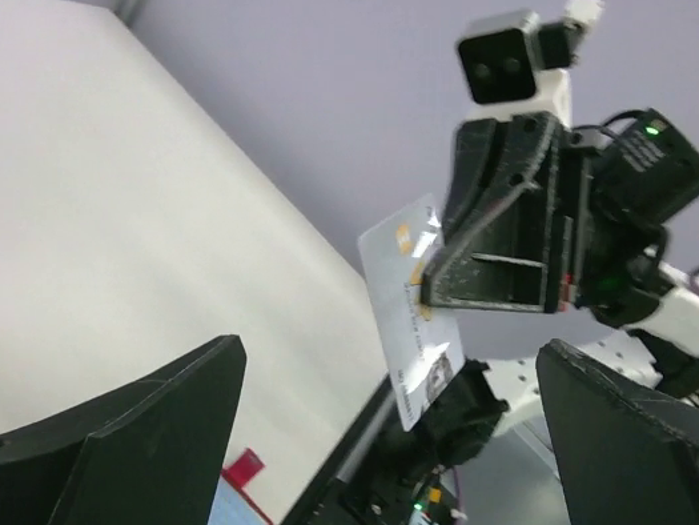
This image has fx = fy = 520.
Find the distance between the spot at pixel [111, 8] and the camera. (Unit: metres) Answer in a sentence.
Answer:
In camera coordinates, the spot at pixel [111, 8] has a depth of 0.870 m.
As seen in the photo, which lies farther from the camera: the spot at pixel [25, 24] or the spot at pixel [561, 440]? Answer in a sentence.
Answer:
Depth comparison of the spot at pixel [25, 24] and the spot at pixel [561, 440]: the farther is the spot at pixel [25, 24].
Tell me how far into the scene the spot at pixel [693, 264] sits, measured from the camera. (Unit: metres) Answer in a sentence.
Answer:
Relative to the camera, the spot at pixel [693, 264] sits at a depth of 0.670 m.
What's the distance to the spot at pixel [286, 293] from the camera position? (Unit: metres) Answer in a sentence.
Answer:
The depth at the spot at pixel [286, 293] is 0.662 m.
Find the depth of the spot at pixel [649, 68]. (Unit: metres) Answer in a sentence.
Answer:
Judging by eye, the spot at pixel [649, 68] is 0.628 m from the camera.
